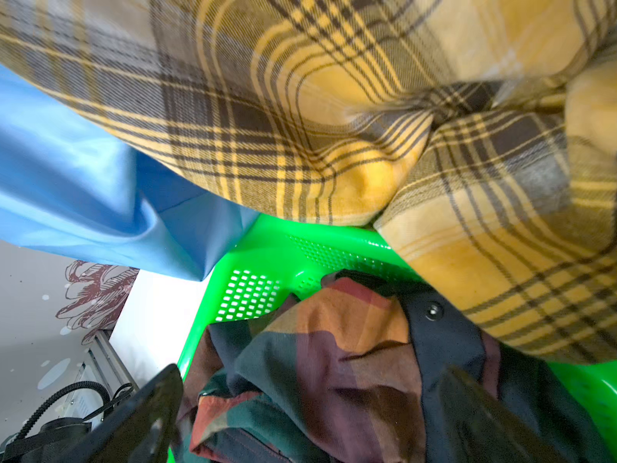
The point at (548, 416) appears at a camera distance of 6.3 inches.
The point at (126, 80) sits 4.5 inches from the camera.
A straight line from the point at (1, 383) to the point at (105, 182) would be 26.5 inches long.
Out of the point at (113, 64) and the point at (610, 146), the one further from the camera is the point at (610, 146).
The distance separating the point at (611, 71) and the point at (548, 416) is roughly 7.7 inches.
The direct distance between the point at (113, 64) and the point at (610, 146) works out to 9.4 inches.
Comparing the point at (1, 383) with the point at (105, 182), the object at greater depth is the point at (1, 383).
